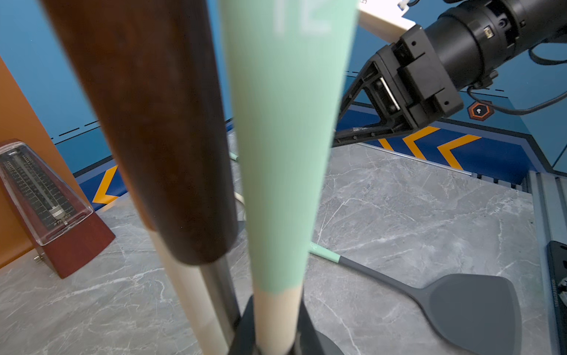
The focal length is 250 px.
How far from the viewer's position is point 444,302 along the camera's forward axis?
335 mm

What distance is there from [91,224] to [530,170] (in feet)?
2.840

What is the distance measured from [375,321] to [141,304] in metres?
0.323

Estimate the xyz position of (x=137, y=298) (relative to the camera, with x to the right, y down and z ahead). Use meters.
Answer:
(-0.214, 0.165, 0.363)

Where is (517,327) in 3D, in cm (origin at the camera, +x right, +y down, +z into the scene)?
(27.6, 16.5, 30.8)

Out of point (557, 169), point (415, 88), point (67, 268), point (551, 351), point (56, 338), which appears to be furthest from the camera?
point (557, 169)

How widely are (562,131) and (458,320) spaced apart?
436 mm

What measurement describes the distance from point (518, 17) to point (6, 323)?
0.649 meters

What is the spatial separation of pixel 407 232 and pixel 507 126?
332 mm

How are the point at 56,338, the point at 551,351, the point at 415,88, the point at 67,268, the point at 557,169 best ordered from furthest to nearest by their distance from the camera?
the point at 557,169 > the point at 67,268 > the point at 56,338 > the point at 551,351 > the point at 415,88

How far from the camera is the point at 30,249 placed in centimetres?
46.3

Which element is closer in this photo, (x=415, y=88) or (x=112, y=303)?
(x=415, y=88)

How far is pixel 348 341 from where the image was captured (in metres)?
0.312

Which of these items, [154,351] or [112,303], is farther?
[112,303]

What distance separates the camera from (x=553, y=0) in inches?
6.62

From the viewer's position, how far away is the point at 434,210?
18.41 inches

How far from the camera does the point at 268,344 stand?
69 mm

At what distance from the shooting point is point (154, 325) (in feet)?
1.096

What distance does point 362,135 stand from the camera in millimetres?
220

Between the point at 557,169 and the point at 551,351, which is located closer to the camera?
the point at 551,351

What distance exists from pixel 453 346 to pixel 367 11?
35.4cm

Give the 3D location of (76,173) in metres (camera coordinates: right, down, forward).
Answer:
(-0.422, -0.009, 0.490)

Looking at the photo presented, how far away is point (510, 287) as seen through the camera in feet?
1.110
